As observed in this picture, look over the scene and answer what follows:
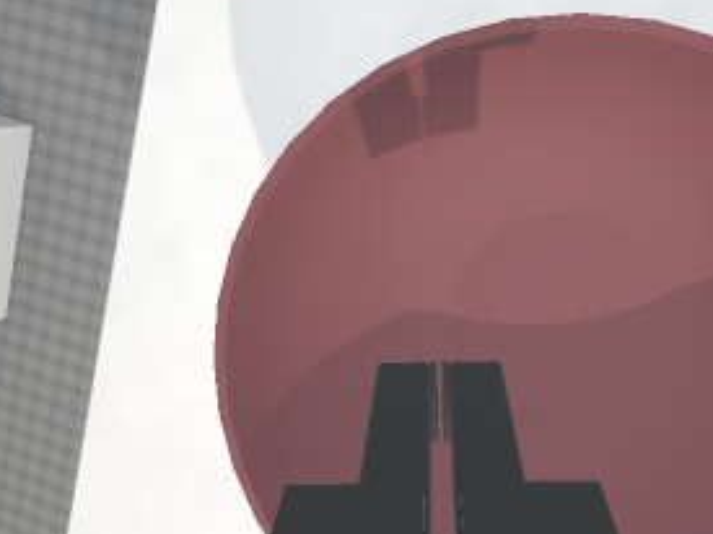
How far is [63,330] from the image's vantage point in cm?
139.7

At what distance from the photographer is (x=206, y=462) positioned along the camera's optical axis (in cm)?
26.0

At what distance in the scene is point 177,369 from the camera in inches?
10.02

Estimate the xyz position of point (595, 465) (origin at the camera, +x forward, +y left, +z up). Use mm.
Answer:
(209, -73, -59)

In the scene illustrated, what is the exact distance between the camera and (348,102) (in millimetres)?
153

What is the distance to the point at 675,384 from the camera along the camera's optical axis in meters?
0.196

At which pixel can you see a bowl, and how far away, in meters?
[631, 320], 0.196 meters

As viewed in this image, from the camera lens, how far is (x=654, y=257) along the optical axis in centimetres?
18.9

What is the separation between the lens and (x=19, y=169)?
1.315m

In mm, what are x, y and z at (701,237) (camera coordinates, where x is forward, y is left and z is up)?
(182, -97, 9)

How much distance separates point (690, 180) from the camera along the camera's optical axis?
6.84 inches
